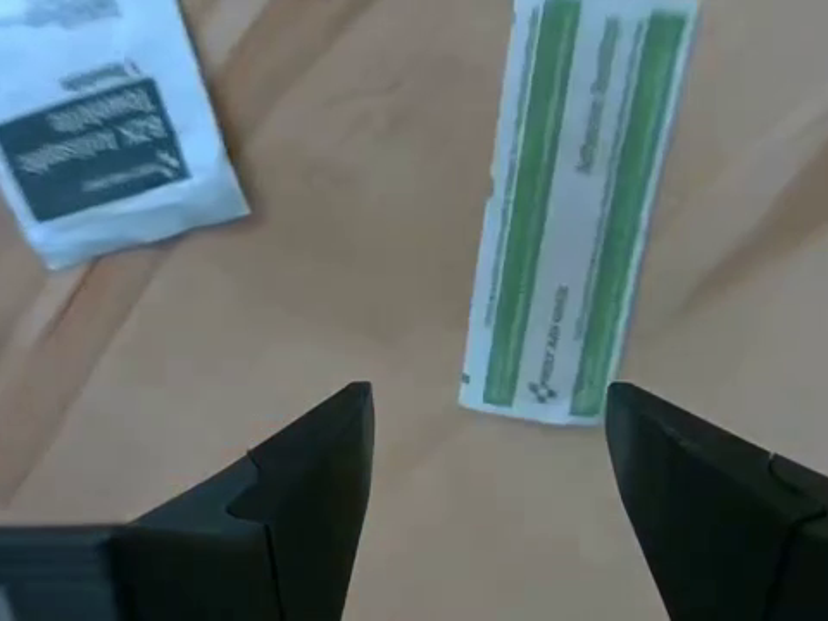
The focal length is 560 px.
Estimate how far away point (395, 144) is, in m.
0.11
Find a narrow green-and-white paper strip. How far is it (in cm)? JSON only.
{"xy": [580, 214], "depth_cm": 11.6}
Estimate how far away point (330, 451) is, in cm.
7.6
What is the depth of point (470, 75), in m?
0.11
